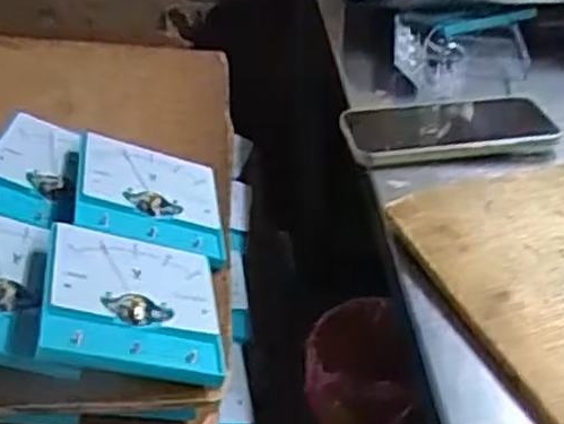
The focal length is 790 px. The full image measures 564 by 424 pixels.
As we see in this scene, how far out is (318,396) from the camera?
108.6cm

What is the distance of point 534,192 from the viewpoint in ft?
1.643

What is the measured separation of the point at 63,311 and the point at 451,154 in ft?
0.925

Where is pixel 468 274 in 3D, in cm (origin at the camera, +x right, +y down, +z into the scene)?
(10.5, 3.5, 43.0)

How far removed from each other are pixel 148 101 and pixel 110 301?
31.2 centimetres

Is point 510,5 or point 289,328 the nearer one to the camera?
point 510,5

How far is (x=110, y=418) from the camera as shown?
0.462 m

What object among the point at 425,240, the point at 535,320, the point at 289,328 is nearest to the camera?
the point at 535,320

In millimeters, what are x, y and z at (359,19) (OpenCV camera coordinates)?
(76, -181, 757)

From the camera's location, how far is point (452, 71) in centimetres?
67.4

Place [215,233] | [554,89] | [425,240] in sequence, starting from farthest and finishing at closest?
[554,89]
[215,233]
[425,240]

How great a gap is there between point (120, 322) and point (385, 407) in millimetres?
692

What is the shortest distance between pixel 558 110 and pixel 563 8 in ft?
0.355

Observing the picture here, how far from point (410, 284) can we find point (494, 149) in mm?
166

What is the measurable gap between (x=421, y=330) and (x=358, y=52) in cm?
39.3

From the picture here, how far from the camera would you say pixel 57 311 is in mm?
430

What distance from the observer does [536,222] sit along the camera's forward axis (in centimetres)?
47.1

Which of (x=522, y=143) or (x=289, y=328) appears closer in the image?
(x=522, y=143)

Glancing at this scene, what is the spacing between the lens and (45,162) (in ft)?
1.859

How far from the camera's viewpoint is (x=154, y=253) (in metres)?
0.501

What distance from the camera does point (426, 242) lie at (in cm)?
45.5

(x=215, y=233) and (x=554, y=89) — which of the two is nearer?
(x=215, y=233)

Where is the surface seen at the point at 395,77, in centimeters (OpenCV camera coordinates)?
(9.9, -11.6, 68.5)
